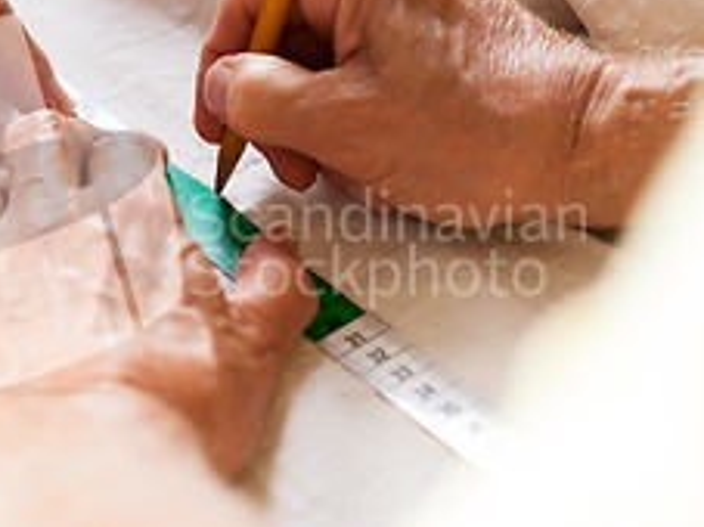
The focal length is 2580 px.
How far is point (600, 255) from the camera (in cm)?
81.8
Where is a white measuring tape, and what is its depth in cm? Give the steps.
Position in the image: (342, 327)
Edge pixels: (66, 88), (503, 460)
Size in pixels = sqrt((503 - 66)**2 + (460 - 88)**2) = 574 px
True size ~ 17.5 cm
Distance = focal length * true size / size in pixels = 2580 * 17.5 / 574 = 78.7 cm
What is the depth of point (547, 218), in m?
0.824
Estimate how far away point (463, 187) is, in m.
0.818
